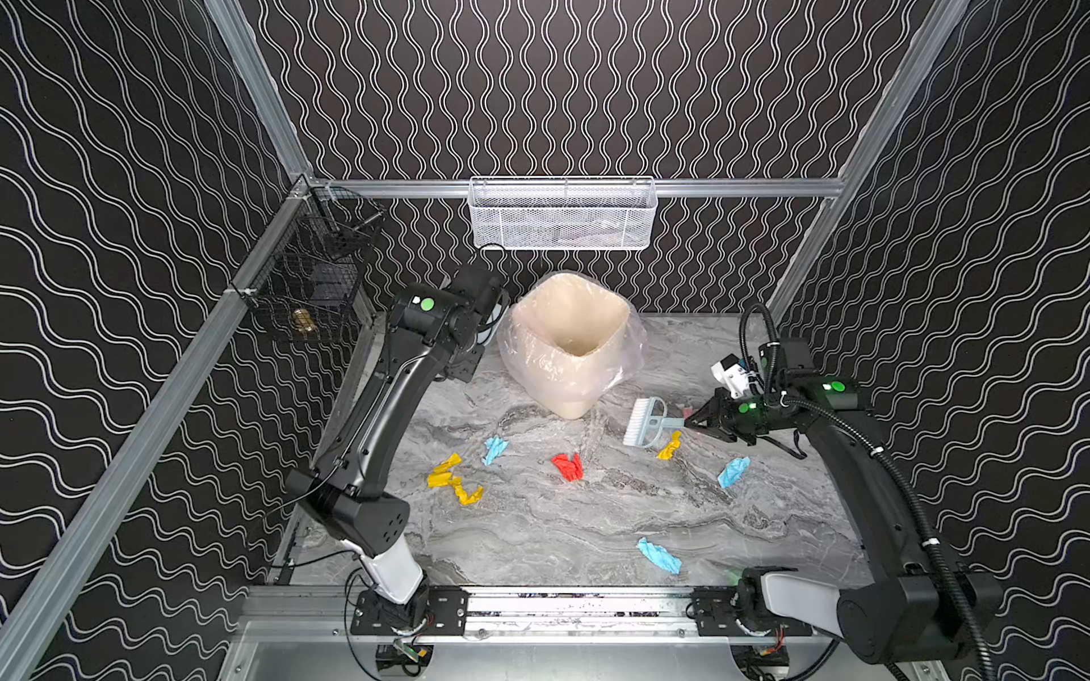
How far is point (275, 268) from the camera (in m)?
0.79
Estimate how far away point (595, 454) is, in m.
0.96
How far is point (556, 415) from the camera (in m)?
1.01
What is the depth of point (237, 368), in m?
0.74
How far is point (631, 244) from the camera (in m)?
0.93
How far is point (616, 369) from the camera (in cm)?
86.9
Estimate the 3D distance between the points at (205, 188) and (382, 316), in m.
0.59
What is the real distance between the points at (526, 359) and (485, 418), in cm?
25.4
